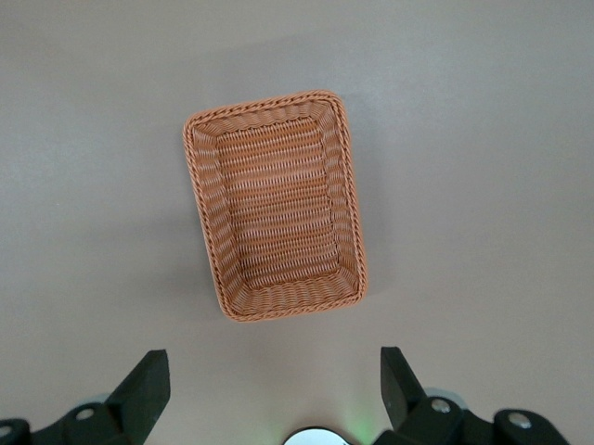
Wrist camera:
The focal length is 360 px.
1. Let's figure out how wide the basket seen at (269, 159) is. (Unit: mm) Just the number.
239
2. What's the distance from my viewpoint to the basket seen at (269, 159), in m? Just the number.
0.592
